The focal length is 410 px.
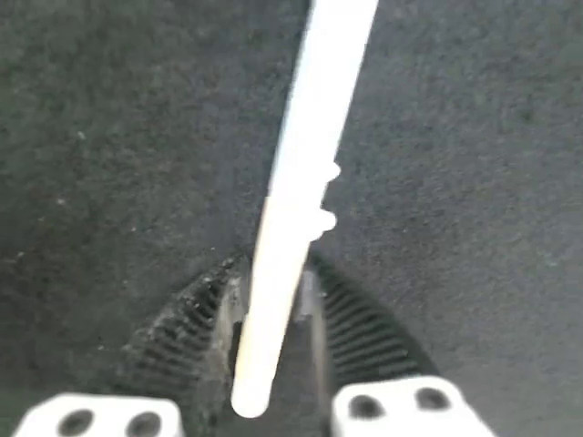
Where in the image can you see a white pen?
[311, 137]

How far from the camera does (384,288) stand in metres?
0.129

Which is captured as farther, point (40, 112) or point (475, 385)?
point (475, 385)

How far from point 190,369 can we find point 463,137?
0.302 feet

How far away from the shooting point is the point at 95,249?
110 mm

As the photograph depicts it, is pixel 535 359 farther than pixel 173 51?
Yes

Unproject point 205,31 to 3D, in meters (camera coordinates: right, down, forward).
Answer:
(-0.019, -0.042, 0.096)

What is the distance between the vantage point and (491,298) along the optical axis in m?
0.136

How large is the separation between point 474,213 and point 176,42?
3.73 inches

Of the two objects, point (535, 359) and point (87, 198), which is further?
point (535, 359)

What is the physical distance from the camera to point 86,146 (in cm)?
10.1

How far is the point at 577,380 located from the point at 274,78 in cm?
15.9

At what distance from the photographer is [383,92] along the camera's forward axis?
10.7 cm

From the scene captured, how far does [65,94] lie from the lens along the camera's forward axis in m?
0.096

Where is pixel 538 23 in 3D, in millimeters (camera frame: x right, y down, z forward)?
(66, -50, 107)

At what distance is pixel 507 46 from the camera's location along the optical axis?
108 mm

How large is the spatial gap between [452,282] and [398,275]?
0.019 m

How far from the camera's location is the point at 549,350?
0.488ft
